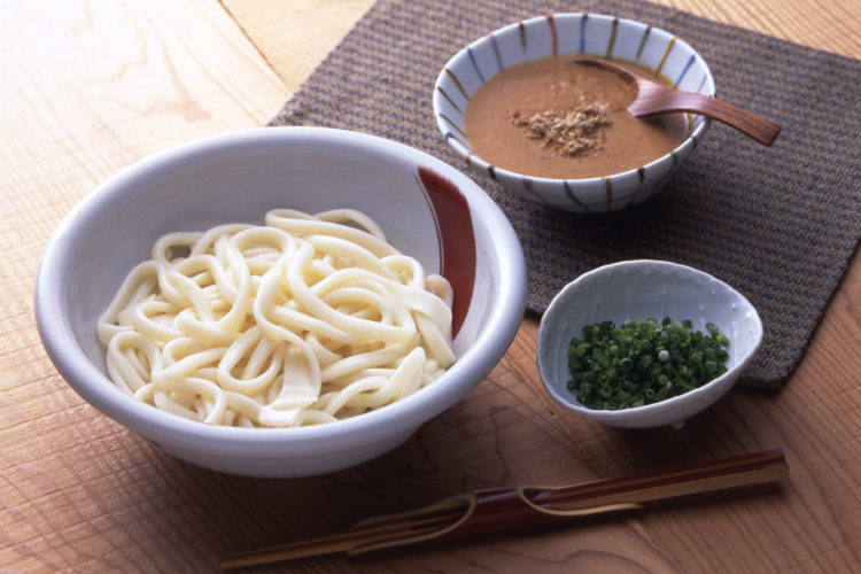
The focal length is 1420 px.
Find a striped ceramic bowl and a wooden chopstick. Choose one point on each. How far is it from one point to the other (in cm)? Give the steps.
Striped ceramic bowl: at (557, 44), depth ≈ 72.4 cm
Wooden chopstick: at (547, 499), depth ≈ 55.7 cm
Difference across the image ≈ 20.9 cm
Depth difference = 72.4 - 55.7 = 16.7 cm
Total distance = √(difference across the image² + depth difference²) = √(20.9² + 16.7²) = 26.8 cm
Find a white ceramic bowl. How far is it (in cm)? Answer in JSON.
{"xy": [246, 193], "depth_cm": 62.7}
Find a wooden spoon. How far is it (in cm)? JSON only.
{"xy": [688, 102], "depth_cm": 66.0}
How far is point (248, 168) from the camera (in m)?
0.62
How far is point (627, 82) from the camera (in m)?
0.70
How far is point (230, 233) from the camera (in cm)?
61.5
